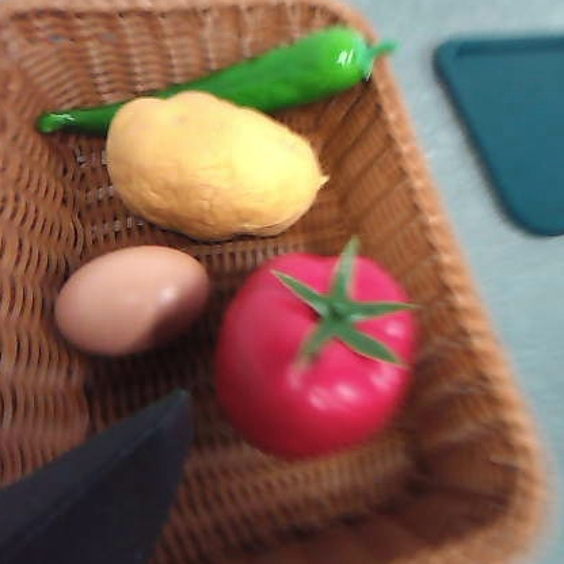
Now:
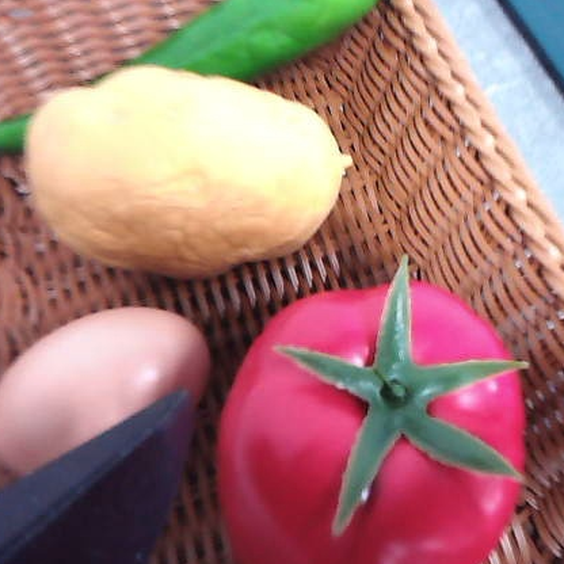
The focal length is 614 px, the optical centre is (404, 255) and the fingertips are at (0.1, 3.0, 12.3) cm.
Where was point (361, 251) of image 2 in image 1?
[321, 245]
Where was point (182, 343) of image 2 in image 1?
[197, 278]
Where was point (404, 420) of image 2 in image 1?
[339, 328]
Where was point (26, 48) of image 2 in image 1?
[104, 61]
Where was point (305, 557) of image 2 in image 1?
[270, 387]
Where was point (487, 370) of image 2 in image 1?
[394, 308]
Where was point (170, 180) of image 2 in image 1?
[210, 168]
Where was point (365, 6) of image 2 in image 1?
[352, 82]
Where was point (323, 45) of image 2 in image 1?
[317, 101]
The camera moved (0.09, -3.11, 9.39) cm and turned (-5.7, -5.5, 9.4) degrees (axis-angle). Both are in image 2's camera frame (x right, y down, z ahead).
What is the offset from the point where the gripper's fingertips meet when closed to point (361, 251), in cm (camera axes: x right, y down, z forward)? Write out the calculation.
Match in image 1: (321, 245)
Lens distortion: small
Corrected for the turn = (321, 245) rotated by (5.7, 5.5, -9.4) degrees = (374, 193)
Parallax in y = 193 − 251 = -58 px
Pixels from centre = 193 − 255 = -62 px
Depth = (focal length × move down − pixels from centre × move ahead) / parallax = (614 × (-3.11) − (-62) × 9.39) / (-58) = (-1909.54 − (-582.18)) / (-58) = -1327.36 / (-58) = 22.9 cm
Right of the camera = (x − centre x) × depth / focal length = (361 − 404) × 22.9 / 614 = -1.6 cm
Down from the camera = (y − centre y) × depth / focal length = (251 − 255) × 22.9 / 614 = -0.1 cm
From the fingertips = (right, down, depth) − fingertips = (-1.6, -0.1, 22.9) − (0.1, 3.0, 12.3) = (-1.7, -3.1, 10.6) cm
Between the fingers? no
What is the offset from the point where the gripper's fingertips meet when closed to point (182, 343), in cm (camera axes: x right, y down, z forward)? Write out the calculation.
Match in image 1: (197, 278)
Lens distortion: small
Corrected for the turn = (197, 278) rotated by (5.7, 5.5, -9.4) degrees = (262, 245)
Parallax in y = 245 − 343 = -98 px
Pixels from centre = 245 − 255 = -10 px
Depth = (focal length × move down − pixels from centre × move ahead) / parallax = (614 × (-3.11) − (-10) × 9.39) / (-98) = (-1909.54 − (-93.9)) / (-98) = -1815.64 / (-98) = 18.5 cm
Right of the camera = (x − centre x) × depth / focal length = (182 − 404) × 18.5 / 614 = -6.7 cm
Down from the camera = (y − centre y) × depth / focal length = (343 − 255) × 18.5 / 614 = 2.7 cm
From the fingertips = (right, down, depth) − fingertips = (-6.7, 2.7, 18.5) − (0.1, 3.0, 12.3) = (-6.8, -0.3, 6.2) cm
Between the fingers? no
